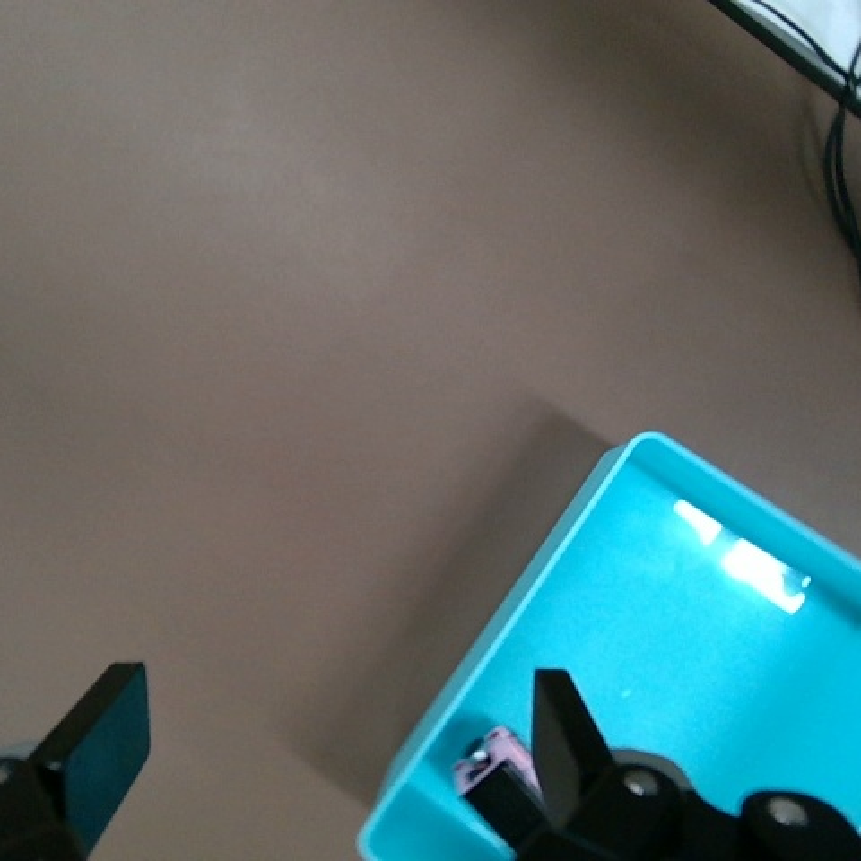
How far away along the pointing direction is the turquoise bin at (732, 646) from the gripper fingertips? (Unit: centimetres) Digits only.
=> 32.4
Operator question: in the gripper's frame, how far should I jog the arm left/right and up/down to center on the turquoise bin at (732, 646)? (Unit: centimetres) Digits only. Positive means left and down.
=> -26.3, 13.5
